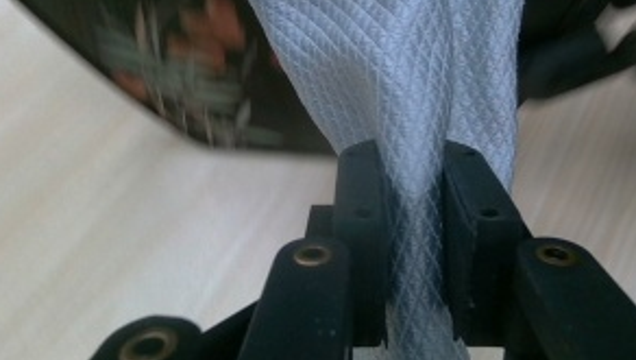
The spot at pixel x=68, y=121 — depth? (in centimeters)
Estimated at 24.8cm.
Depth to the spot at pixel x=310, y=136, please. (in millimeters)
Around 215mm.
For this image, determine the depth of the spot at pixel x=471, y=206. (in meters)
Estimated at 0.069m.
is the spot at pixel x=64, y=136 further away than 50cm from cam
no
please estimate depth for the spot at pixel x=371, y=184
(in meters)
0.076m or so.
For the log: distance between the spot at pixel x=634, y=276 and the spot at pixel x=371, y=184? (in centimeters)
Roughly 22.0cm in a straight line.
